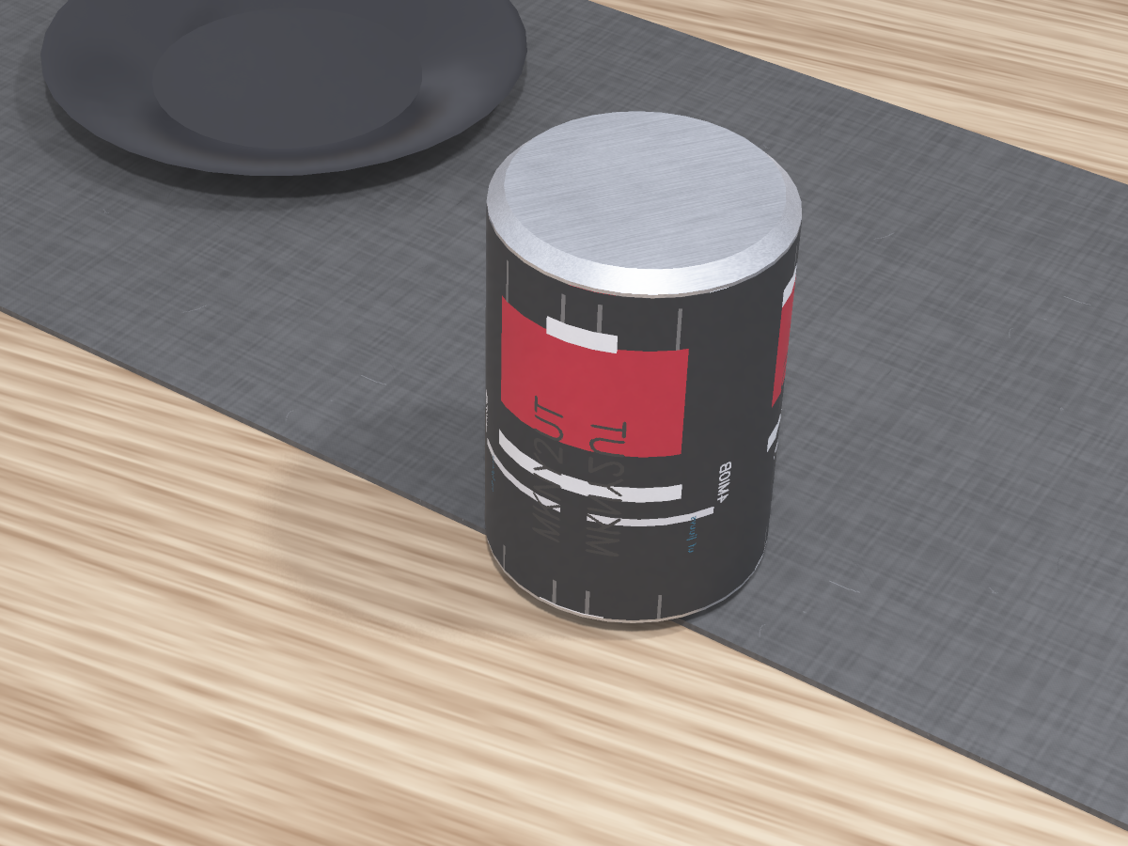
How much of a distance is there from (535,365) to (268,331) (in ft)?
0.516

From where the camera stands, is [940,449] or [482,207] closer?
[940,449]

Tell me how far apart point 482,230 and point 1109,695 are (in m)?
0.251

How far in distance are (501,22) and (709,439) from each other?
281mm

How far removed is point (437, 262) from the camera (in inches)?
27.95

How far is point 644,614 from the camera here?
0.585 meters

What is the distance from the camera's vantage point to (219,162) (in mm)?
723

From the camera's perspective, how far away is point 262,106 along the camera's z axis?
768 mm

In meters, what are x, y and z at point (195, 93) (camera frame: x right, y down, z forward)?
(-0.122, -0.109, 0.773)

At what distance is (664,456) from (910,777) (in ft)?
0.317

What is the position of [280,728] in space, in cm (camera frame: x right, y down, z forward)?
(-6.8, 7.4, 56.4)

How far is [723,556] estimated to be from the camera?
1.912ft

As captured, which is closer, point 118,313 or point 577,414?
point 577,414

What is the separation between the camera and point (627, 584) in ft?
1.896

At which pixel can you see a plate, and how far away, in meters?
(281,77), 0.782 meters

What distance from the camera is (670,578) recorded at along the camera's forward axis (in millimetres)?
578

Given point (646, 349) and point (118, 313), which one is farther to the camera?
point (118, 313)

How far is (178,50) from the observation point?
0.794 metres
